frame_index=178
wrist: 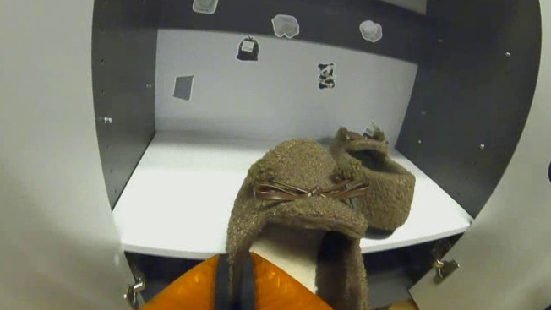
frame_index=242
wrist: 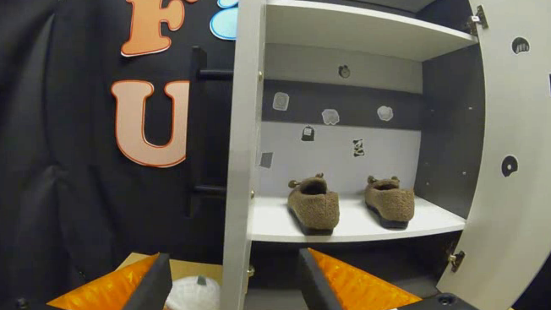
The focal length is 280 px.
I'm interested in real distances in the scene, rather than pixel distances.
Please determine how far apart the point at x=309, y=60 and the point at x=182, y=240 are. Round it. 89 centimetres
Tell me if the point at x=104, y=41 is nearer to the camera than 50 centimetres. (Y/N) N
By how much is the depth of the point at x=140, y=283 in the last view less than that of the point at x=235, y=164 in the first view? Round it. 35 centimetres
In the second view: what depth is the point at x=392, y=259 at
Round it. 73 centimetres
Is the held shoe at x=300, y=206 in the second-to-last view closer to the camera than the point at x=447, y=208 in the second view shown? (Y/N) Y
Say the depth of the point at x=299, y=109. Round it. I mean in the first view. 54 centimetres
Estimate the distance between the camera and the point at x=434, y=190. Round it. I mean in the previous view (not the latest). 46 centimetres
